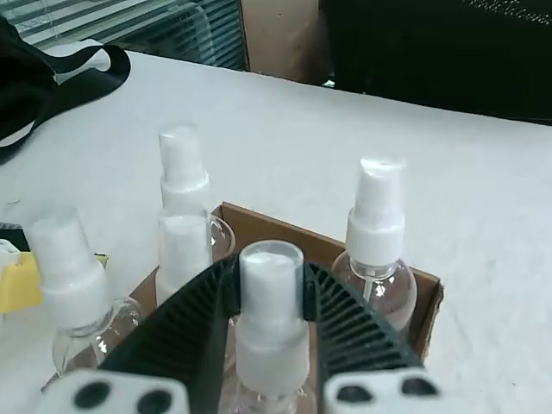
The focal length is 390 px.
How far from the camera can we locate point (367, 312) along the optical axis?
0.336 feet

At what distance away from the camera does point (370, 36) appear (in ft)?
1.835

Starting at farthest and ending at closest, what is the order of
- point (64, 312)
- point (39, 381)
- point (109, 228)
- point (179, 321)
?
point (109, 228) → point (39, 381) → point (64, 312) → point (179, 321)

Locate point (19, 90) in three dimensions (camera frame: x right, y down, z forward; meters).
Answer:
(-0.330, -0.145, 0.484)

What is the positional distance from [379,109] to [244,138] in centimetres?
16.6

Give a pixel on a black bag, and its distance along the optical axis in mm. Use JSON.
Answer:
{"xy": [51, 78], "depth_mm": 526}

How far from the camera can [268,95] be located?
1.673ft

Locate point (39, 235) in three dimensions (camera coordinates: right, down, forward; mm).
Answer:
(-82, 9, 130)

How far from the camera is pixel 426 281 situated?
22.5cm

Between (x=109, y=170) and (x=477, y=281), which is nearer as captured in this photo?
(x=477, y=281)

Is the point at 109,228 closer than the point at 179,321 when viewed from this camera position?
No

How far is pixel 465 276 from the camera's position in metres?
0.288

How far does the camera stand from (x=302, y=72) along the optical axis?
141.0 centimetres

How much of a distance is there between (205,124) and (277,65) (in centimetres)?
88.2

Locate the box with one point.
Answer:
(423, 285)

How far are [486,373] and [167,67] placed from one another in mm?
557

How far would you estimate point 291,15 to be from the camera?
1239mm

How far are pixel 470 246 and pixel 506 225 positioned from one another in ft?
0.140

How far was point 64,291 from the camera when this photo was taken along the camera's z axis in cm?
14.0
